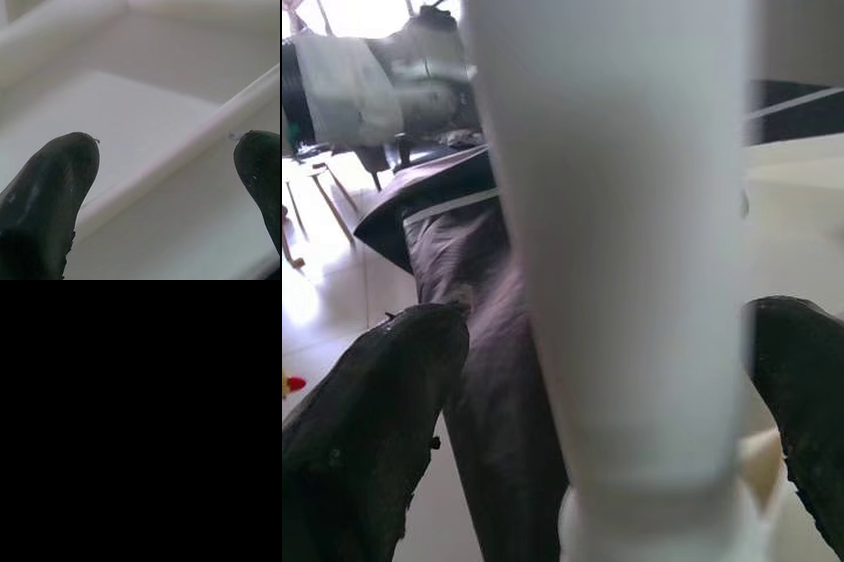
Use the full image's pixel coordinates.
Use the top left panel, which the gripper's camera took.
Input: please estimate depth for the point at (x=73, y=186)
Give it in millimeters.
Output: 78 mm
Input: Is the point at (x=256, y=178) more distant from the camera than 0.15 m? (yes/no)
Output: No
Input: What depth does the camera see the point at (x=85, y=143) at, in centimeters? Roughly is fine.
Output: 9 cm
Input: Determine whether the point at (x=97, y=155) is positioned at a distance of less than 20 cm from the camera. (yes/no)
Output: Yes
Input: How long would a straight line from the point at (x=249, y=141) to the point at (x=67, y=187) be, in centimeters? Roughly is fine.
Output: 6 cm
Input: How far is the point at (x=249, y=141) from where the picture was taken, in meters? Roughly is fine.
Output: 0.09 m
